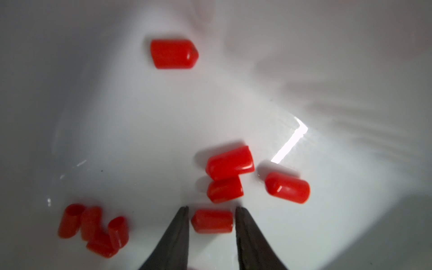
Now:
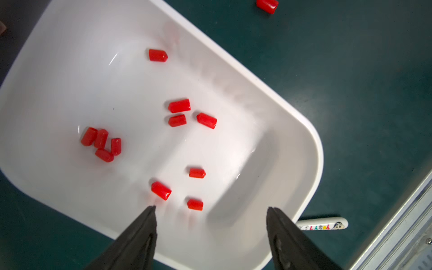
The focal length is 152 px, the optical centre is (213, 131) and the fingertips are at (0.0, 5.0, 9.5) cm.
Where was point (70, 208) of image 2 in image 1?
out of view
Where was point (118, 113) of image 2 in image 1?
[111, 180]
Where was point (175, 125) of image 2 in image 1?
[221, 200]
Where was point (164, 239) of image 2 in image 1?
out of view
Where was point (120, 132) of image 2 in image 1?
[121, 208]
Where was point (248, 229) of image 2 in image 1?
out of view
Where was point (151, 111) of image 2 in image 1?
[172, 173]
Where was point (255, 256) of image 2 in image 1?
out of view
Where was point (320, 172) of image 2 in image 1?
out of view
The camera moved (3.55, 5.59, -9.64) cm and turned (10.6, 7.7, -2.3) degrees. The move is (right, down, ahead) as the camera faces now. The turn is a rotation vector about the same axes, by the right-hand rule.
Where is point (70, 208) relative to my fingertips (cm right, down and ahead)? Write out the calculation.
Match in image 1: out of view, so can't triangulate
Estimated depth ≈ 12.9 cm
Right of the camera ≈ -12.3 cm
Down from the camera ≈ 6.2 cm
From the fingertips = (right, down, depth) − fingertips = (-12.3, 6.2, 12.9) − (0.0, 5.0, 9.5) = (-12.3, 1.2, 3.4) cm
Between the fingers? no
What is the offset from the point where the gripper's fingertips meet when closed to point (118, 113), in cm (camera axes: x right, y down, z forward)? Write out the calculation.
Match in image 1: (111, 180)
Lens distortion: small
With the camera's turn undone = (111, 180) rotated by (-10.6, -7.7, 2.3) degrees = (64, 216)
Shift in y = 216 − 113 = 103 px
Pixels from centre = 216 − 131 = 85 px
Depth = (focal length × move down − pixels from centre × move ahead) ÷ shift = (152 × 5.59 − 85 × (-9.64)) ÷ 103 = (849.68 − (-819.4)) ÷ 103 = 1669.08 ÷ 103 = 16.2 cm
Right of the camera = (x − centre x) × depth ÷ focal length = (118 − 213) × 16.2 ÷ 152 = -10.1 cm
Down from the camera = (y − centre y) × depth ÷ focal length = (113 − 131) × 16.2 ÷ 152 = -1.9 cm
From the fingertips = (right, down, depth) − fingertips = (-10.1, -1.9, 16.2) − (0.0, 5.0, 9.5) = (-10.1, -6.9, 6.7) cm
Between the fingers? no
